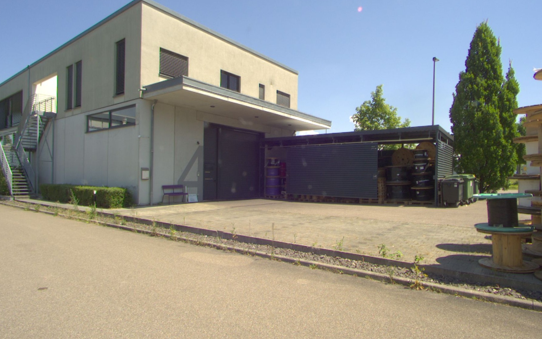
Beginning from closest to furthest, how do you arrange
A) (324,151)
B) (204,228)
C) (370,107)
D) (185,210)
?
1. (204,228)
2. (185,210)
3. (324,151)
4. (370,107)

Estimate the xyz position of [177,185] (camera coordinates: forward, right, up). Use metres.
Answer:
(16.05, -4.64, -0.76)

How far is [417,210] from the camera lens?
42.8ft

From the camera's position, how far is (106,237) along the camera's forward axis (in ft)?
27.3

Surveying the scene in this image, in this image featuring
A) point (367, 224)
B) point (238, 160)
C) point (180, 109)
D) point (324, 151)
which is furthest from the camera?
point (238, 160)

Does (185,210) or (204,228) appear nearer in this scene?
(204,228)

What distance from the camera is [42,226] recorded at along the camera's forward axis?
10.1 meters

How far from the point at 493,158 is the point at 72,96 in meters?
24.3

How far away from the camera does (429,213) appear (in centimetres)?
1206

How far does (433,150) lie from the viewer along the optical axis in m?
15.6

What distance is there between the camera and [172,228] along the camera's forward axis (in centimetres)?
876

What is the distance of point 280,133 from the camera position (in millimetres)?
22692

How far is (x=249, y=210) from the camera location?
1306 centimetres

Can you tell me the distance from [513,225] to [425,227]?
4.04m

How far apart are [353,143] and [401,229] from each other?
342 inches

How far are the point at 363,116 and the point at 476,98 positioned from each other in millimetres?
8814

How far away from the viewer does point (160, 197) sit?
50.5ft

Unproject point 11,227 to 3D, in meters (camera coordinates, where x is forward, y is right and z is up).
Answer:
(9.97, -8.00, -1.70)

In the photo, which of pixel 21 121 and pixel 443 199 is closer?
pixel 443 199

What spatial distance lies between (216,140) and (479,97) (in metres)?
14.5

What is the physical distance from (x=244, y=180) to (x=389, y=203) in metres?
8.89

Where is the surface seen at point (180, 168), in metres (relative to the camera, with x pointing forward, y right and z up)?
(16.21, -4.57, 0.05)

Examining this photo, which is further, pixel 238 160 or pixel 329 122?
pixel 329 122
